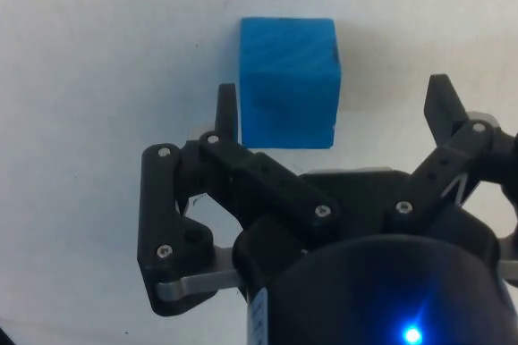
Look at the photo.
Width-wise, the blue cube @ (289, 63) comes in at 5 centimetres.
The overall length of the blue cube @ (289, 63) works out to 7 centimetres.
